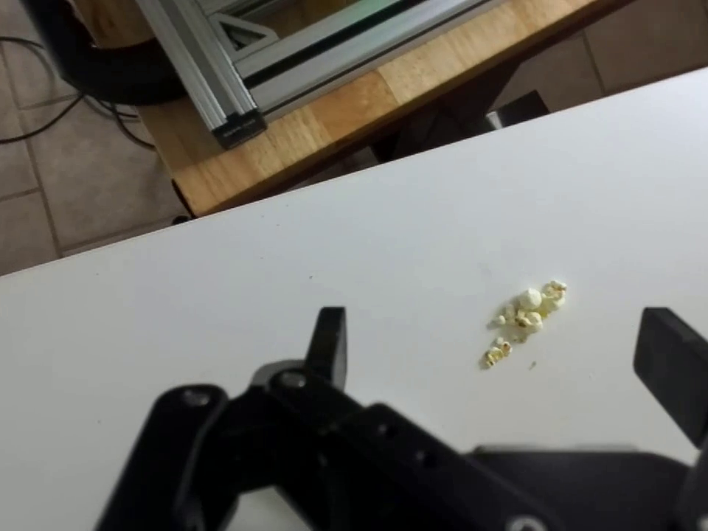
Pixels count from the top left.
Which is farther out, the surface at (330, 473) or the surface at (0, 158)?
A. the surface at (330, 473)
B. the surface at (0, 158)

B. the surface at (0, 158)

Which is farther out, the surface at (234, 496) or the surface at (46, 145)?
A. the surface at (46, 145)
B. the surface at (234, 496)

A. the surface at (46, 145)

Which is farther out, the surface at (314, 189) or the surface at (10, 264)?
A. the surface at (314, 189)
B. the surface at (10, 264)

B. the surface at (10, 264)

